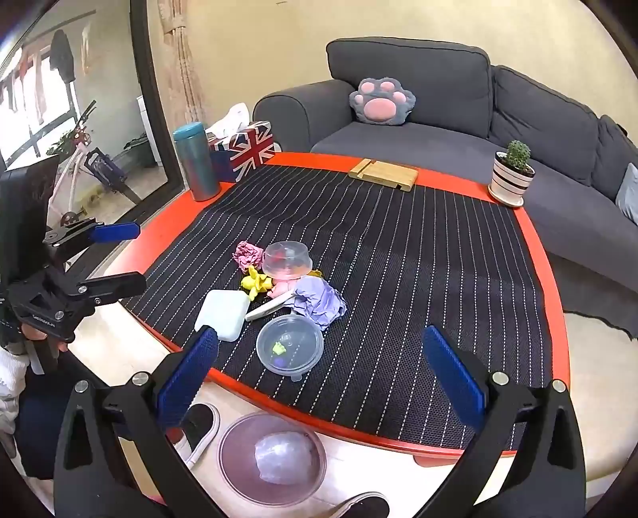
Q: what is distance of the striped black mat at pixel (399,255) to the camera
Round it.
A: approximately 30 centimetres
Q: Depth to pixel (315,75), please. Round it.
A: approximately 103 centimetres
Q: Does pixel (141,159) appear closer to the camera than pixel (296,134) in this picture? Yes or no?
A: no
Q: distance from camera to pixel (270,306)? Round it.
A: approximately 24 centimetres
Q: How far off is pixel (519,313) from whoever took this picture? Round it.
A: approximately 22 centimetres
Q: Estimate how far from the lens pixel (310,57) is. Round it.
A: approximately 96 centimetres
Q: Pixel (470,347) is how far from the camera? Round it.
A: approximately 21 centimetres
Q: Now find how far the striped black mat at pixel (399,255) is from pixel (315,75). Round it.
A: approximately 120 centimetres
